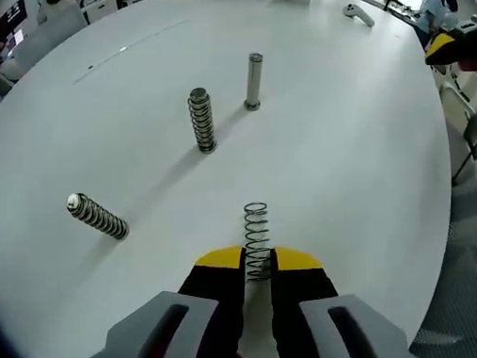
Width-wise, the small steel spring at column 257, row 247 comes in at 1.6 cm.
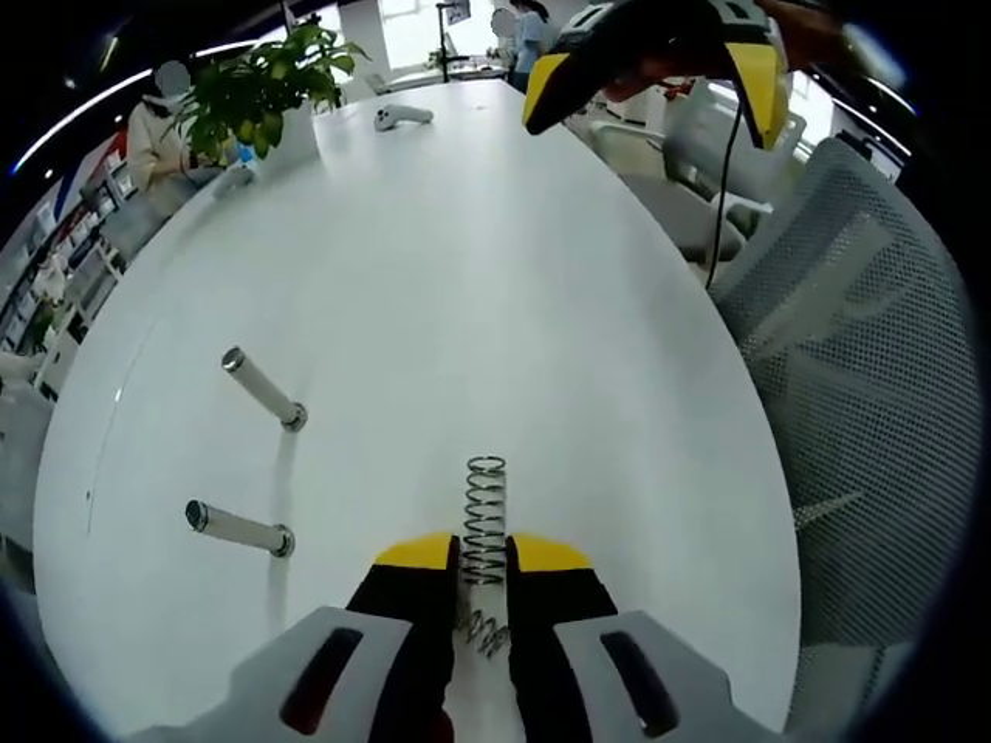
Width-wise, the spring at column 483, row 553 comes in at 1.6 cm.
